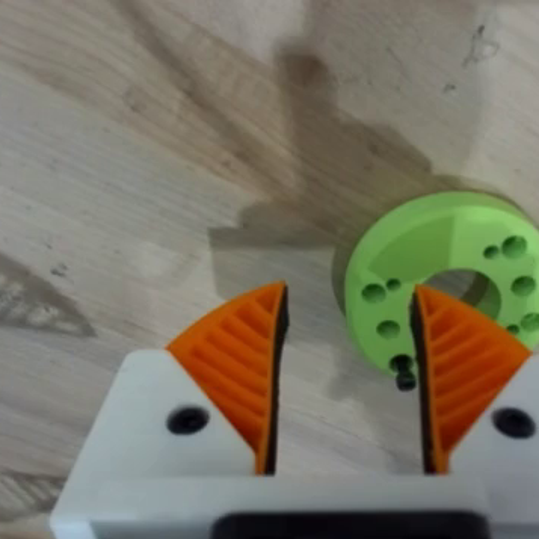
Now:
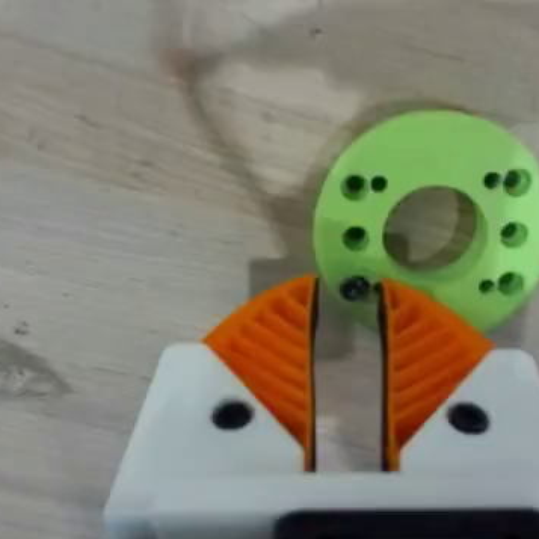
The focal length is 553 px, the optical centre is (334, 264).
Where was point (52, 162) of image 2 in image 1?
[142, 126]
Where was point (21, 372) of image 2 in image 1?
[47, 308]
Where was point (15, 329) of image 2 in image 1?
[53, 270]
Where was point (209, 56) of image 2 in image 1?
[340, 76]
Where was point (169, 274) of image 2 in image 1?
[229, 259]
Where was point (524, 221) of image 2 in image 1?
moved
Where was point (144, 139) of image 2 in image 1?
[246, 133]
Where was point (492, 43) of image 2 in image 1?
out of view
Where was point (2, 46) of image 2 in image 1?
out of view
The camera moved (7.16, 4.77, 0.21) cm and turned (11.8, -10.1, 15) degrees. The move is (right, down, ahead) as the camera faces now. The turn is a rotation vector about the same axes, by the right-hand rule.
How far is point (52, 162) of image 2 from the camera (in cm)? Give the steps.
Match in image 1: (142, 126)
Lens distortion: small
With the camera's turn undone = (142, 126) rotated by (-11.8, 10.1, -15) degrees = (235, 283)
Disparity in x = 235 − 52 = 183 px
Pixels from centre = 235 − 334 = -99 px
Depth = (focal length × move right − pixels from centre × move ahead) / disparity = (553 × 7.16 − (-99) × 0.21) / 183 = (3959.48 − (-20.79)) / 183 = 3980.27 / 183 = 21.8 cm
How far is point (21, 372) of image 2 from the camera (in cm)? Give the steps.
Match in image 1: (47, 308)
Lens distortion: small
With the camera's turn undone = (47, 308) rotated by (-11.8, 10.1, -15) degrees = (185, 478)
Disparity in x = 185 − 21 = 164 px
Pixels from centre = 185 − 334 = -149 px
Depth = (focal length × move right − pixels from centre × move ahead) / disparity = (553 × 7.16 − (-149) × 0.21) / 164 = (3959.48 − (-31.29)) / 164 = 3990.77 / 164 = 24.3 cm
